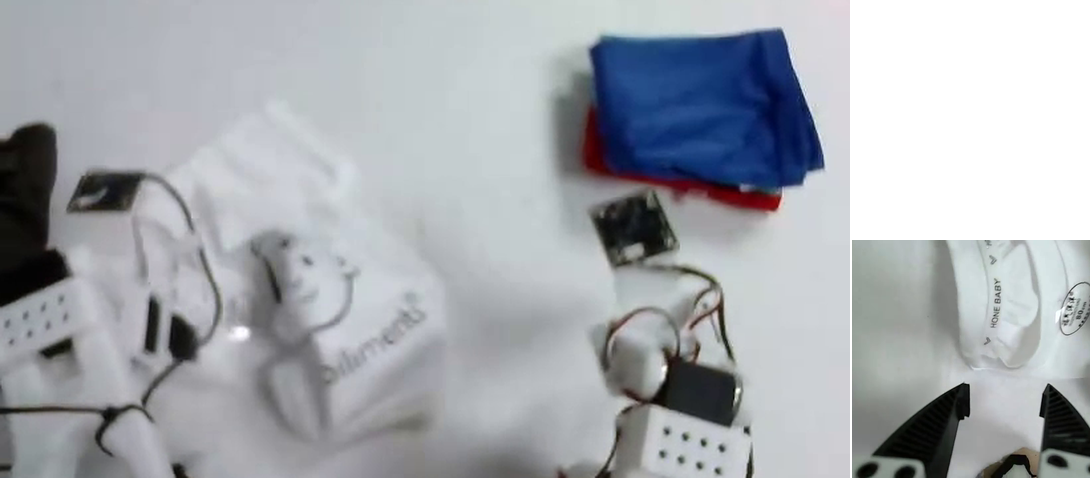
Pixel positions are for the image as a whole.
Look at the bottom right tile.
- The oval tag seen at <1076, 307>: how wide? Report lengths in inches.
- Just about 0.8 in.
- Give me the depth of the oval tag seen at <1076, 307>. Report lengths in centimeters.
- About 15.3 cm from the camera.
